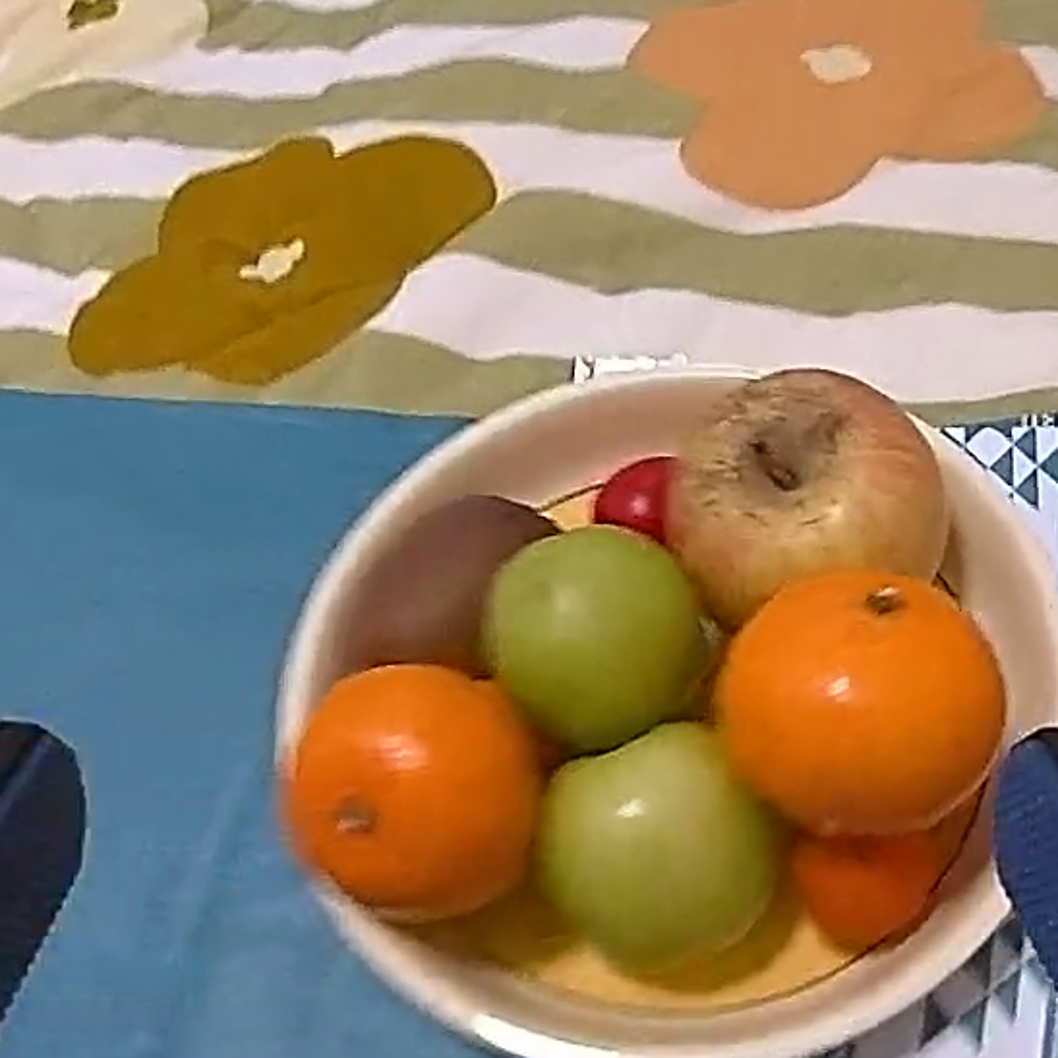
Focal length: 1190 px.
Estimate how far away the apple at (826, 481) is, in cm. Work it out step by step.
Physical size ≈ 6.8 cm
Edges: (668, 523), (939, 453)
Size in the image = sqrt((939 - 668)^2 + (523 - 453)^2) = 280 px
Distance from the camera = focal length * physical size / size in the image = 1190 * 6.8 / 280 = 28.9 cm
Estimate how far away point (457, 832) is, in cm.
23.2
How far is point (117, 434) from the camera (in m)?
0.427
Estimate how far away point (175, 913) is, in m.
0.295
